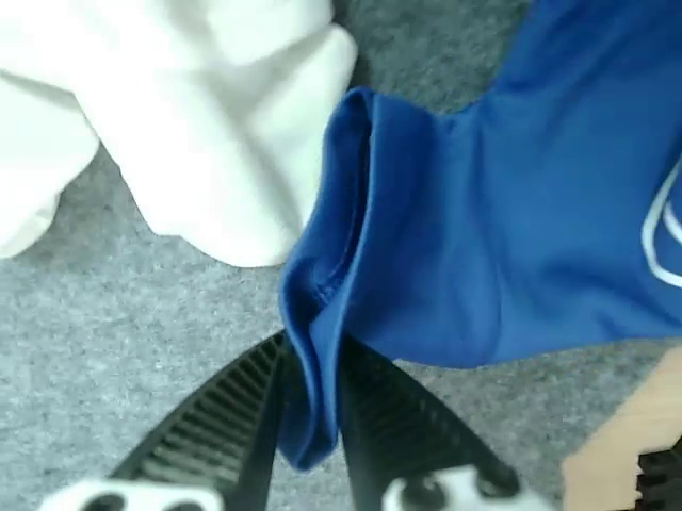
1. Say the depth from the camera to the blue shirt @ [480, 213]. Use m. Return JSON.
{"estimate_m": 0.163}
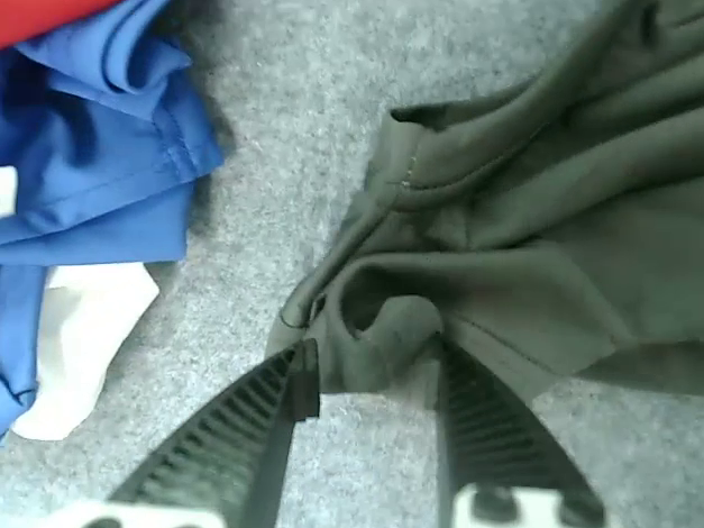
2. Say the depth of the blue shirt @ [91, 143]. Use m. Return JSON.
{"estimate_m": 0.160}
